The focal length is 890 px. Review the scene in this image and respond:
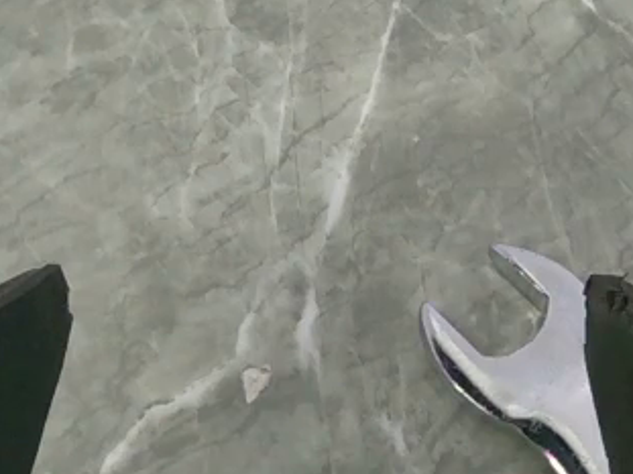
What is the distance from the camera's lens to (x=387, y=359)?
0.728ft

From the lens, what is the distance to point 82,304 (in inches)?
9.16

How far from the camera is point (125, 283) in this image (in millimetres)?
235

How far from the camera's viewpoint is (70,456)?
8.47 inches

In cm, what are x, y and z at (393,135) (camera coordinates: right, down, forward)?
(2.2, -2.9, 25.2)

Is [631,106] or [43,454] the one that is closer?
[43,454]

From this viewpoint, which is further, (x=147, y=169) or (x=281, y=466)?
(x=147, y=169)

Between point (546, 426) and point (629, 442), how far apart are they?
0.087 metres

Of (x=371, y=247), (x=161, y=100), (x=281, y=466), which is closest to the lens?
(x=281, y=466)

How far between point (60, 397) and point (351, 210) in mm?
88

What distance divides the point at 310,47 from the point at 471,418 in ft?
0.396

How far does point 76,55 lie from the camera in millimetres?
270

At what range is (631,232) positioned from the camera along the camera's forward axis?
23.4 cm

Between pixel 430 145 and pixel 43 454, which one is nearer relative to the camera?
pixel 43 454

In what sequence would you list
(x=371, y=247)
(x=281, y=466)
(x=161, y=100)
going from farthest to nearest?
(x=161, y=100) → (x=371, y=247) → (x=281, y=466)

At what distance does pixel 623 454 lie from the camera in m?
0.127

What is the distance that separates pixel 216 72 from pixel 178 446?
111 millimetres

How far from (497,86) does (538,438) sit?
10.4 centimetres

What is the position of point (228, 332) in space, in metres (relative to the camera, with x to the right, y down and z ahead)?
(-0.022, 0.024, 0.227)

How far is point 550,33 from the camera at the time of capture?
10.47 inches

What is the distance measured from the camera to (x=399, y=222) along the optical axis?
0.784ft

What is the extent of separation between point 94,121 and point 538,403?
0.146 metres

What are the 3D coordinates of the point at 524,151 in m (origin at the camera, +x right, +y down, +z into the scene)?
(0.059, -0.024, 0.247)
